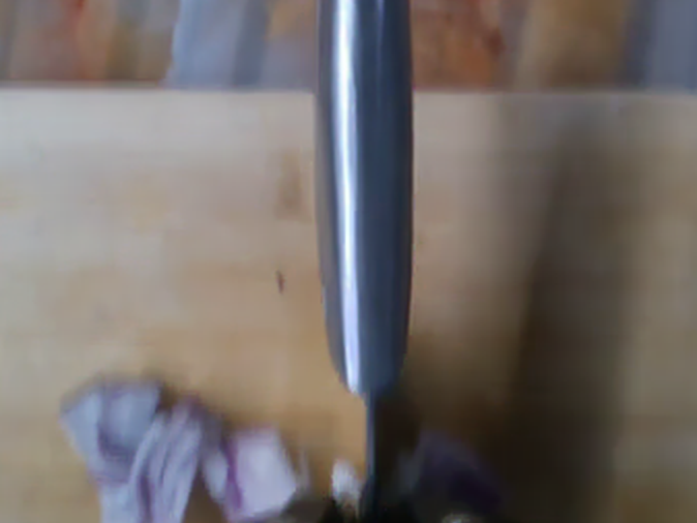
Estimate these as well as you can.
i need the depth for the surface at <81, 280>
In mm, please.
292
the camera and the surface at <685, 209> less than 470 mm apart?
Yes.
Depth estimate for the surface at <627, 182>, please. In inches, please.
10.9
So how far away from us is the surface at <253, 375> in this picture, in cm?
29.1
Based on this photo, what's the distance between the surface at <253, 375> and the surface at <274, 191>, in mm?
57
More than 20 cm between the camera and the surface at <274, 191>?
Yes.
